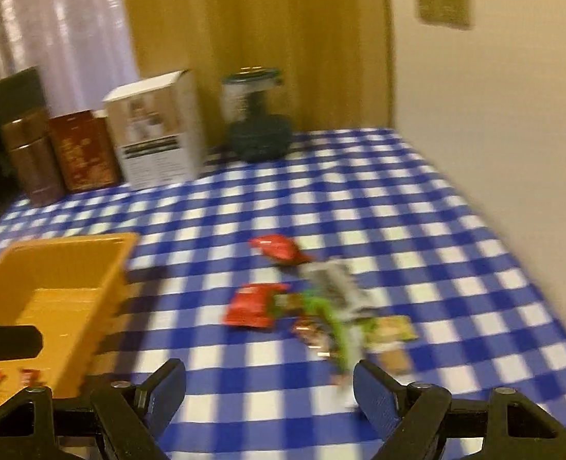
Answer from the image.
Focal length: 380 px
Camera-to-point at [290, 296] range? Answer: About 37.5 centimeters.
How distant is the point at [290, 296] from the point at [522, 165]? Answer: About 29.9 centimeters.
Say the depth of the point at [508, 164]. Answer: About 40.0 centimeters.
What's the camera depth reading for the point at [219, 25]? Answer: About 66.0 centimeters.
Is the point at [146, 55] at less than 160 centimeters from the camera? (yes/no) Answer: Yes.
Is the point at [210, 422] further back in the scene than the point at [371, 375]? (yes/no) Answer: Yes.
